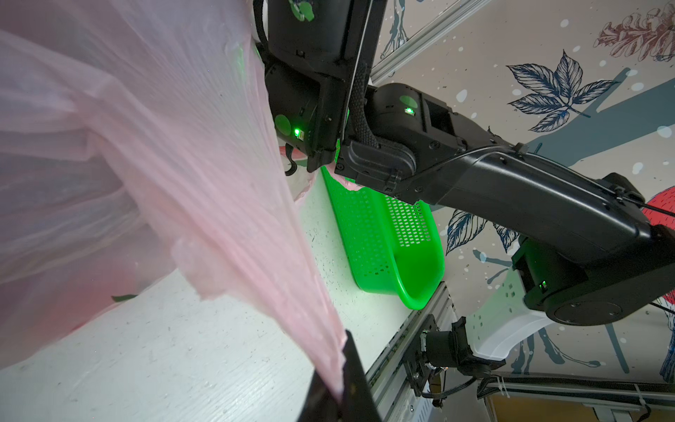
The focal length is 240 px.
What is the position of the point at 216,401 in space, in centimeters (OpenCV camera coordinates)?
(-10.4, 16.0, 20.7)

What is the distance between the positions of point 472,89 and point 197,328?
2.757 ft

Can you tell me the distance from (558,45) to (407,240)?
593mm

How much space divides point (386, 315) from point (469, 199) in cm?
34.4

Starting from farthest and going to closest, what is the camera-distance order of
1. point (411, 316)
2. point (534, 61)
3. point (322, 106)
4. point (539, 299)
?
point (534, 61), point (411, 316), point (539, 299), point (322, 106)

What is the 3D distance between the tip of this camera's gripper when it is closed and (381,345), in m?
0.380

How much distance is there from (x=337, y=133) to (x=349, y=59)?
4.2 centimetres

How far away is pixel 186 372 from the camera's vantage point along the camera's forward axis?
0.642ft

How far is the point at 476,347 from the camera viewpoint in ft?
1.364

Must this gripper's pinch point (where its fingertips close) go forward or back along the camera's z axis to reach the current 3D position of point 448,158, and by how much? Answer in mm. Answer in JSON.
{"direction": "forward", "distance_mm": 64}

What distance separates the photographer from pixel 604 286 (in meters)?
0.196

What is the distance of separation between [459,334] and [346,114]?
494 mm

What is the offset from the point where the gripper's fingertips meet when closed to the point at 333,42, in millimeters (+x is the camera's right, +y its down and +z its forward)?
(-1, -136, 38)

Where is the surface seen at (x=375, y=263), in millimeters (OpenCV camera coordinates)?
(61, 83, 365)

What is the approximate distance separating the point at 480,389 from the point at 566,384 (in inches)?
8.16

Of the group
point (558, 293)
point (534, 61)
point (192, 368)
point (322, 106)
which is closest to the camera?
point (322, 106)

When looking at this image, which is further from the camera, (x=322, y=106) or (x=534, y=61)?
(x=534, y=61)

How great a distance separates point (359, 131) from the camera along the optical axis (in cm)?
15.0

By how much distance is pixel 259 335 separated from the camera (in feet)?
0.833

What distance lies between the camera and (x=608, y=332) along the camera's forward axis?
1.895 feet

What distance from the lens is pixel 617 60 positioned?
1.742 feet

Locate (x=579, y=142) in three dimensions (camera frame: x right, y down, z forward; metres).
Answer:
(0.591, -0.143, 0.574)

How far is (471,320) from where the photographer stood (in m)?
0.434

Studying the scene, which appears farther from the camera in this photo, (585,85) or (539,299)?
(585,85)

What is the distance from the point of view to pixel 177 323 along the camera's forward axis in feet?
0.661

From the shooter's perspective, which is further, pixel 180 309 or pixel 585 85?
pixel 585 85

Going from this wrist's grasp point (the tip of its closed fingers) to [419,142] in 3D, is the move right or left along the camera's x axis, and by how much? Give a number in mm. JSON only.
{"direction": "right", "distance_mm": 55}
